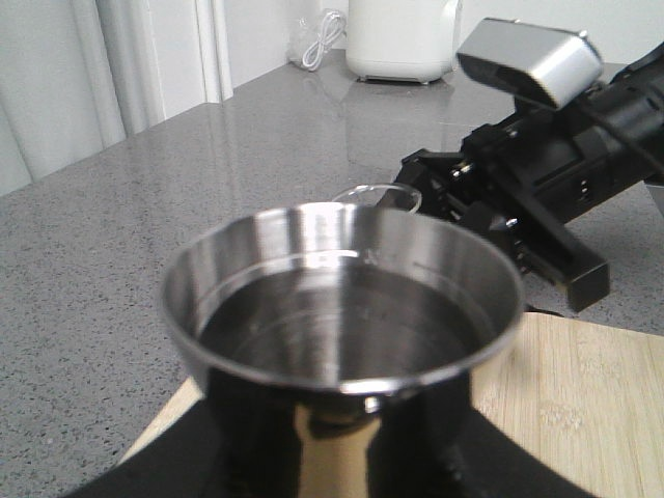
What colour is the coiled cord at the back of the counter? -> White
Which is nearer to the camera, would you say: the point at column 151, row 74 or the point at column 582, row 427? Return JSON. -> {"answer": "point at column 582, row 427"}
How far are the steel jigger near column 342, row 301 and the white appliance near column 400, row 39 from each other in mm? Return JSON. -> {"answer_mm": 925}
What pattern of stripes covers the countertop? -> No stripes; it is speckled
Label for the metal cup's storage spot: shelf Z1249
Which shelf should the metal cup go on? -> The metal cup should go on shelf Z1249.
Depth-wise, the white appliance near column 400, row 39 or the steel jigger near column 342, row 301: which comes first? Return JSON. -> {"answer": "steel jigger"}
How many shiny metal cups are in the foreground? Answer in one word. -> One
